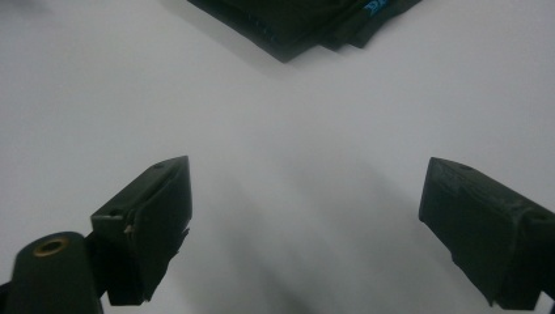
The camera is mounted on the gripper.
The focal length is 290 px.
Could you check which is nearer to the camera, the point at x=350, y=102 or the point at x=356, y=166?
the point at x=356, y=166
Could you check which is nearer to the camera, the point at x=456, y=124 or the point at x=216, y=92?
the point at x=456, y=124
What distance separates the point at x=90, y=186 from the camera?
16.4 cm
